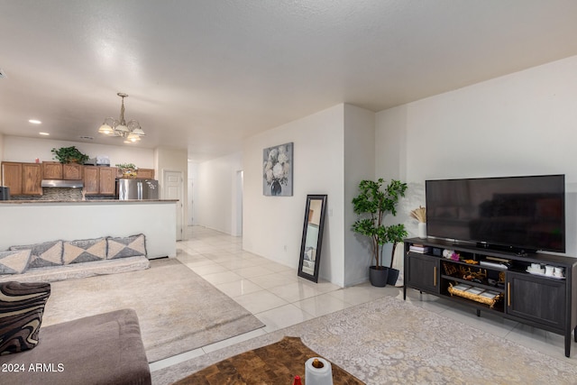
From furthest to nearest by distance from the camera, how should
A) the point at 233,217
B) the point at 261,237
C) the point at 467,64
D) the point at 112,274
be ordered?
the point at 233,217 → the point at 261,237 → the point at 112,274 → the point at 467,64

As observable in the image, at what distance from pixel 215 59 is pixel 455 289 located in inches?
145

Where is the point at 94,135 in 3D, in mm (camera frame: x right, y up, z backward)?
(-4547, 1329, -6383)

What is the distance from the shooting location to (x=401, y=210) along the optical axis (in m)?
4.25

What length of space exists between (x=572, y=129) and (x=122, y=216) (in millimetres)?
6760

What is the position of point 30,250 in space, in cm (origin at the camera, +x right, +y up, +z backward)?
(-405, -91, -428)

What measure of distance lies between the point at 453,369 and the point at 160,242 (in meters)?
5.40

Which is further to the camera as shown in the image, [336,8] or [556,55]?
[556,55]

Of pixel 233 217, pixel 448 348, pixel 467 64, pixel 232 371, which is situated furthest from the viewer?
pixel 233 217

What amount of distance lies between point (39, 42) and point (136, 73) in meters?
0.83

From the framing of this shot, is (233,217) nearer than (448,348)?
No

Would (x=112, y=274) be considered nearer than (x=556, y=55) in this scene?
No

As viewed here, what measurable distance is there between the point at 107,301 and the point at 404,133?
473 cm

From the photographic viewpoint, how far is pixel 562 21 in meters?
2.16

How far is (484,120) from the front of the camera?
334 centimetres

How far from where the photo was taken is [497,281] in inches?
119

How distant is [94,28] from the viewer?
227cm

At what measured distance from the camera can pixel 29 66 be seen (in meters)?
2.94

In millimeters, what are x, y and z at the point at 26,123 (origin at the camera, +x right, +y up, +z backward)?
(-5087, 1331, -5297)

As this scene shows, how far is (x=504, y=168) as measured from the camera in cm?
319

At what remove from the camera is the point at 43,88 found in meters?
3.55

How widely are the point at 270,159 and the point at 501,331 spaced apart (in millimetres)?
4390

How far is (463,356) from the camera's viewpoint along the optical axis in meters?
2.33
